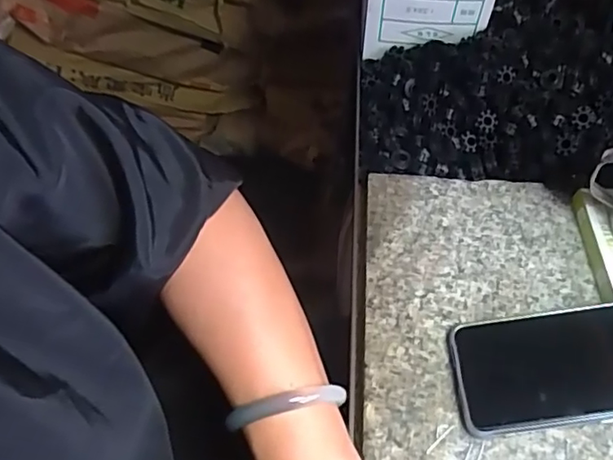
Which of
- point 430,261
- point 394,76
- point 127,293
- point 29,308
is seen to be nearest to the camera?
point 29,308

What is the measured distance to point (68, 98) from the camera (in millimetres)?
276

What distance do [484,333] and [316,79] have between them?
38.49 inches

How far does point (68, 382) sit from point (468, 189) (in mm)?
320

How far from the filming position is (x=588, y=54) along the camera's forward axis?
1.483ft

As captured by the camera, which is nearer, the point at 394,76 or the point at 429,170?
the point at 429,170

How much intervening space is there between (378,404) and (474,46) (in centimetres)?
32.3

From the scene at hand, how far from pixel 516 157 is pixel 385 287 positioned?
0.172 meters

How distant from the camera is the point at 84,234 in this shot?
30.8 cm

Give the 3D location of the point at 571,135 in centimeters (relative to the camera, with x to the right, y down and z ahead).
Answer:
(22.6, -8.0, 44.8)

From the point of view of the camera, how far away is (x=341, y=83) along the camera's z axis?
1.247 meters

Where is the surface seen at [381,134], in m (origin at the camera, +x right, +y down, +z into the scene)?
(0.069, -0.084, 0.485)

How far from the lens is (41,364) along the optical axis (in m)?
0.274

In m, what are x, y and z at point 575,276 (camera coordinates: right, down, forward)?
(0.209, 0.036, 0.411)

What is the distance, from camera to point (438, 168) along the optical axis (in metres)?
0.470

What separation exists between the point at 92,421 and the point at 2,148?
0.446ft

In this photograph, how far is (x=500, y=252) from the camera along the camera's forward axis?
0.425 meters

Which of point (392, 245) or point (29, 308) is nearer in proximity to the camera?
point (29, 308)

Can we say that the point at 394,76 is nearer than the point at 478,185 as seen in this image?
No

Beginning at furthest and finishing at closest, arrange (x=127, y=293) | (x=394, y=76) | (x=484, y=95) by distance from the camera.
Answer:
(x=394, y=76) > (x=484, y=95) > (x=127, y=293)

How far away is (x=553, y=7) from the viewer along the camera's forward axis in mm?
530

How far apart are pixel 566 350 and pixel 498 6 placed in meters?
0.337

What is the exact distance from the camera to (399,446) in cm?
34.9
